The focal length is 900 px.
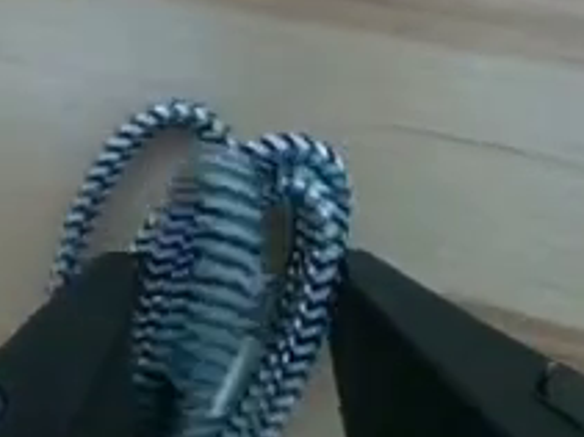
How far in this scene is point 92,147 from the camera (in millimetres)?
111

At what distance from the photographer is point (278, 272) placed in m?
0.105

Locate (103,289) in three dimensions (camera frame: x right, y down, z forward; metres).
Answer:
(-0.020, 0.007, 0.094)

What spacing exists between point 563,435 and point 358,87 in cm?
5.2

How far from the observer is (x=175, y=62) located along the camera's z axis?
10.9cm

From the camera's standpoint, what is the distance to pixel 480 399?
0.248ft

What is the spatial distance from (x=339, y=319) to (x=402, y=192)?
0.017 metres

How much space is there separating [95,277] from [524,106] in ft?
0.177

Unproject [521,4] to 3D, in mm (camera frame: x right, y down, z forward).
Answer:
(26, -25, 108)

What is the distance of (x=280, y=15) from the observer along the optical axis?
0.355 ft

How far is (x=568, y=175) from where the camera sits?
0.366 feet

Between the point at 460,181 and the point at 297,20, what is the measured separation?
2.7 cm

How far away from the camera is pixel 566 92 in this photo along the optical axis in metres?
0.110

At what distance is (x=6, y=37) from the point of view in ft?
0.357

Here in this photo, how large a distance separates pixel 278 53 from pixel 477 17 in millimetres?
24

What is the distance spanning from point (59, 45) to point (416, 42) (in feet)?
0.143

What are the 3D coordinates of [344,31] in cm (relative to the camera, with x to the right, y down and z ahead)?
(0.6, -2.2, 10.9)

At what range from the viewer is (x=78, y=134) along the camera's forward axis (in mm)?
111
